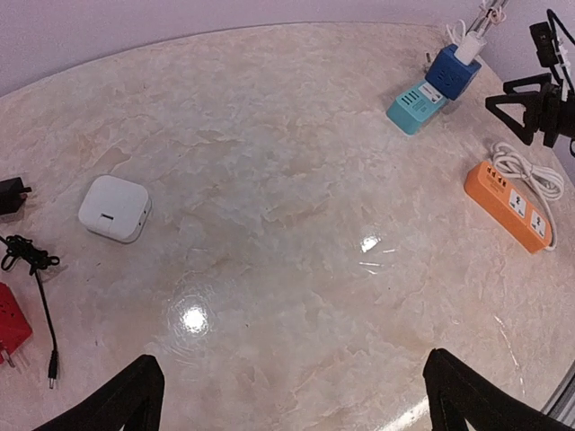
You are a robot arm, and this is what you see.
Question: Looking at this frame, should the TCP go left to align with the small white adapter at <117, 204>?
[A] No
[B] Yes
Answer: B

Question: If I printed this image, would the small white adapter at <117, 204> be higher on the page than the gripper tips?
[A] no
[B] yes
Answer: B

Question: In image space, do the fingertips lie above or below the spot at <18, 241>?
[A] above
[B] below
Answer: B

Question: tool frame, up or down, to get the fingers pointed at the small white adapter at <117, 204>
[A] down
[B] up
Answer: A

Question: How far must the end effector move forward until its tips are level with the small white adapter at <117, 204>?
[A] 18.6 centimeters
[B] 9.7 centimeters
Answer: A

